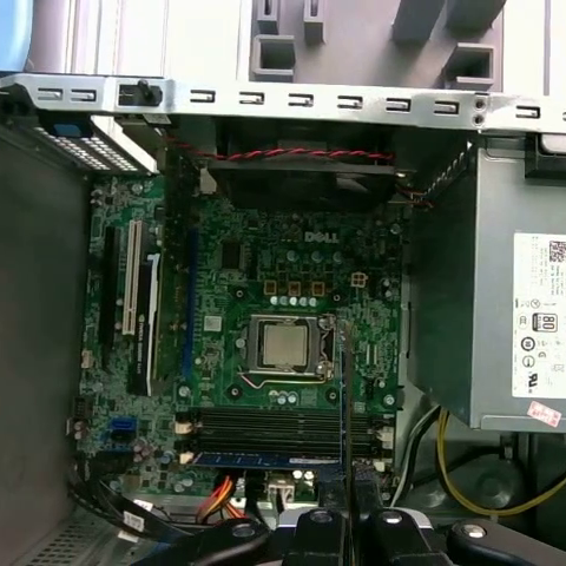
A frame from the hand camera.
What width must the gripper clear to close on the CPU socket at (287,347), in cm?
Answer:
Best guess: 6.6cm.
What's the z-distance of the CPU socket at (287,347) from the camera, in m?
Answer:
It's about 0.353m away.
